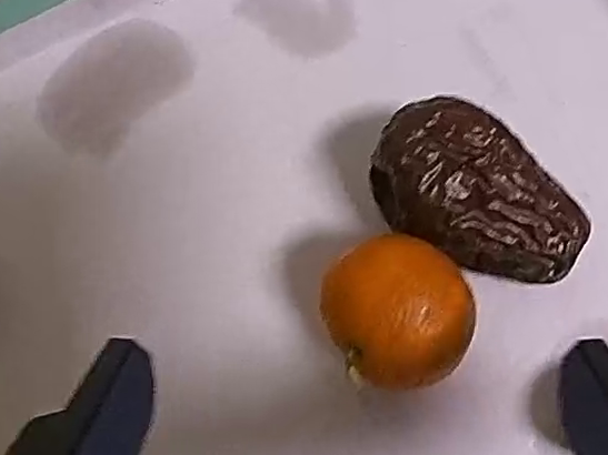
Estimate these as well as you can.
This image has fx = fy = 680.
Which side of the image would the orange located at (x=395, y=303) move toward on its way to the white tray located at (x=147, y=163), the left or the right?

left

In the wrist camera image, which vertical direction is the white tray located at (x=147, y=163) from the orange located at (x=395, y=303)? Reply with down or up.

up

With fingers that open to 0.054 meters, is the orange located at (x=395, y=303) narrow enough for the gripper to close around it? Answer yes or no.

Yes

